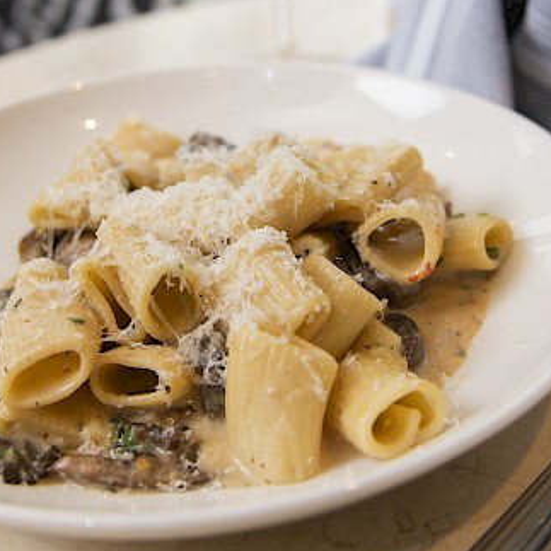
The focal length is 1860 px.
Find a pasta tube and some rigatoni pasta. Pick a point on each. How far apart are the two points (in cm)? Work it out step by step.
Pasta tube: at (277, 403), depth ≈ 48.2 cm
Rigatoni pasta: at (219, 314), depth ≈ 51.2 cm
Gap across the image ≈ 2.5 cm
Depth gap = 51.2 − 48.2 = 3.0 cm
Straight-line distance = √(gap across the image² + depth gap²) = √(2.5² + 3.0²) = 3.9 cm
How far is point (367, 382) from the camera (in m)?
0.493
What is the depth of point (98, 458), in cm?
49.2
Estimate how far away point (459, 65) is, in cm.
67.7
